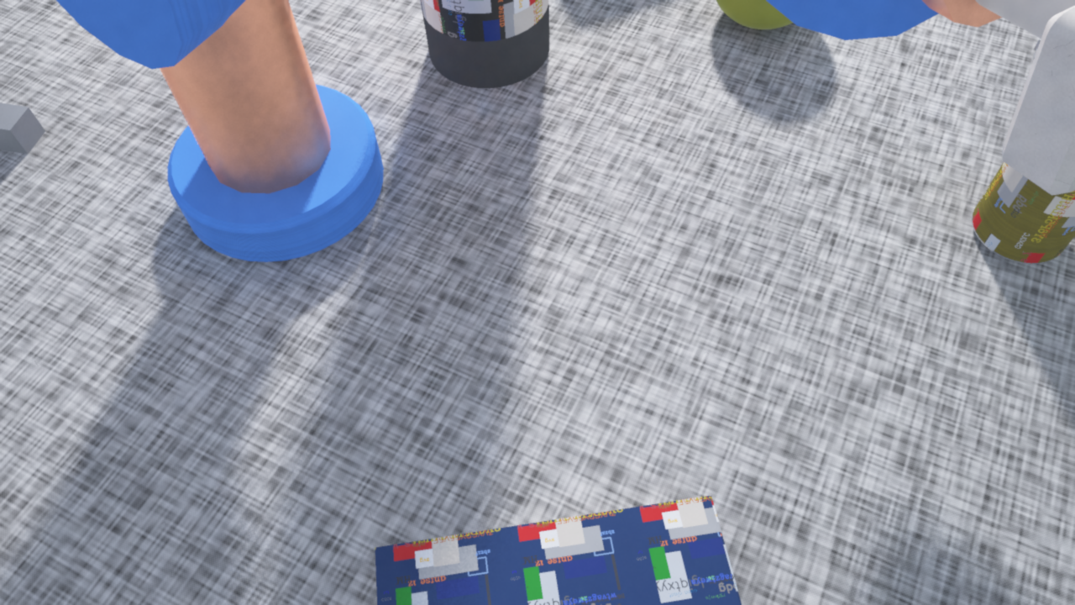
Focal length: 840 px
The z-distance from the camera to the point at column 71, row 3 is 38.8 cm.
Checking the point at column 988, row 504 against the point at column 384, row 138, the one with less depth is the point at column 988, row 504.
Checking the point at column 705, row 503 against the point at column 122, row 369, the farther from the camera turns out to be the point at column 122, row 369.
The z-distance from the camera to the point at column 425, row 548 is 37.9 cm.
